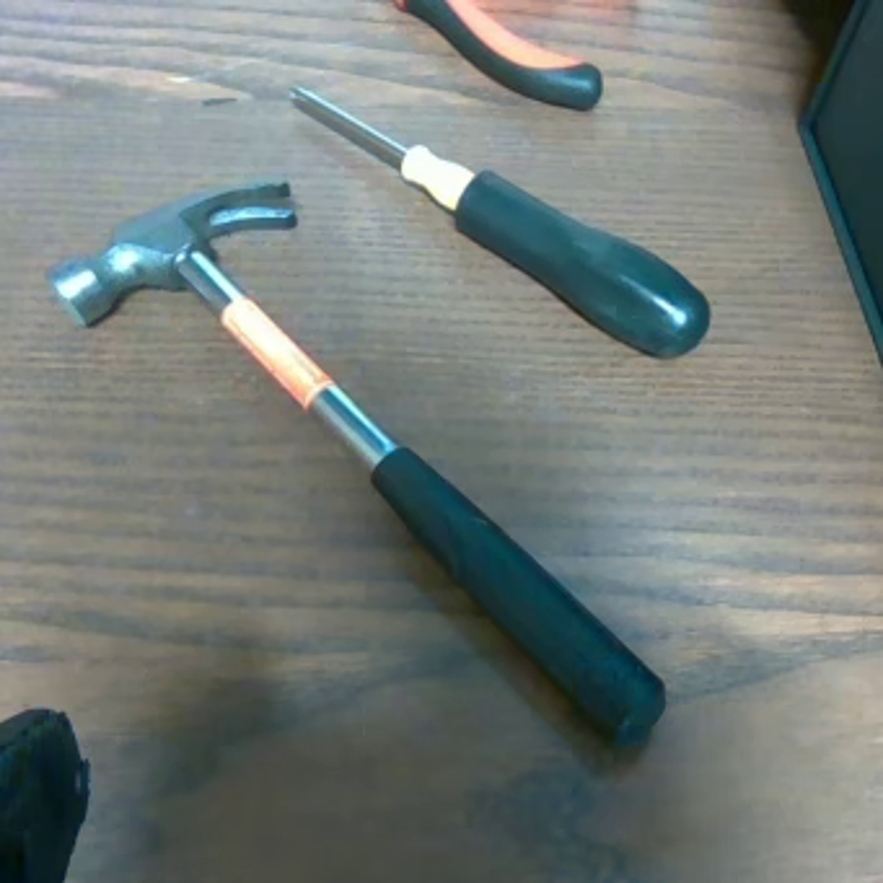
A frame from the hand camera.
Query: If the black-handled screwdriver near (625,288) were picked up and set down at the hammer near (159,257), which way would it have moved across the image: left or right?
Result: left
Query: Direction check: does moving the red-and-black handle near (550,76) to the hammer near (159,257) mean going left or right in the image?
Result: left
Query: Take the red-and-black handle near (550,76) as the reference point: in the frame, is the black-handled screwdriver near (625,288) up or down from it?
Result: down
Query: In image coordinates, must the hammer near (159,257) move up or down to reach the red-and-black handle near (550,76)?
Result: up
